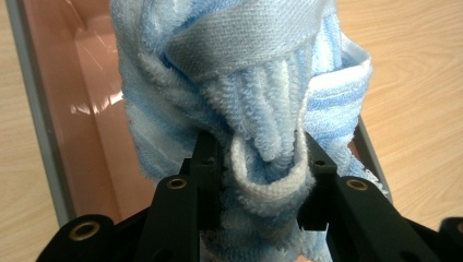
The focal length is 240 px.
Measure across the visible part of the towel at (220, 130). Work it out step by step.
Real size ≈ 11.4 cm
Opposite edges: (134, 142), (359, 113)
Apparent size = √((359 - 134)² + (142 - 113)²) = 227 px
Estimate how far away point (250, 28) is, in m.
0.07
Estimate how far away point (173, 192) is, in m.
0.07
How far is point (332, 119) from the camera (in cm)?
10.7
